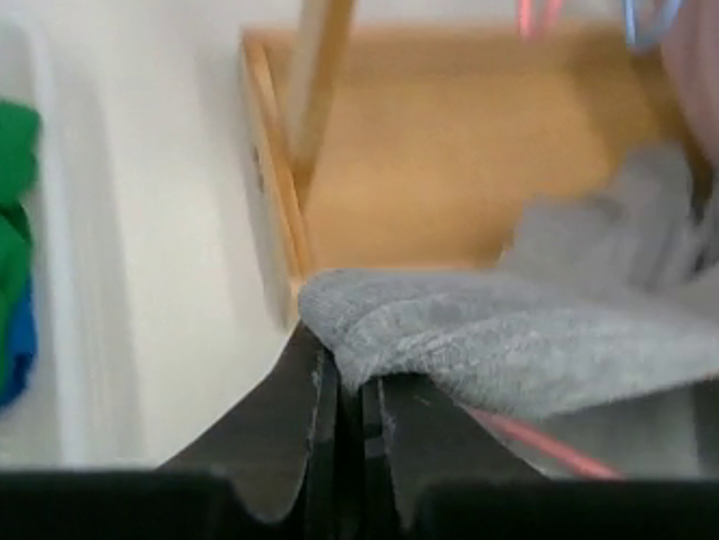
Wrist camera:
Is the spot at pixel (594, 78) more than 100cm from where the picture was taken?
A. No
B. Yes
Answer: A
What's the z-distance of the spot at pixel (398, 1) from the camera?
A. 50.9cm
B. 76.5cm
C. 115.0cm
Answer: B
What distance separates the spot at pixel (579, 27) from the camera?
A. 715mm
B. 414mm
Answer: A
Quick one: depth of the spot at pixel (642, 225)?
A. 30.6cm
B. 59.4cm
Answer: B
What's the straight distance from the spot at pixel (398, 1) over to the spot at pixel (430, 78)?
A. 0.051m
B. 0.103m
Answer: B
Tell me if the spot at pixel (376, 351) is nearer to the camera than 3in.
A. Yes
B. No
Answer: B
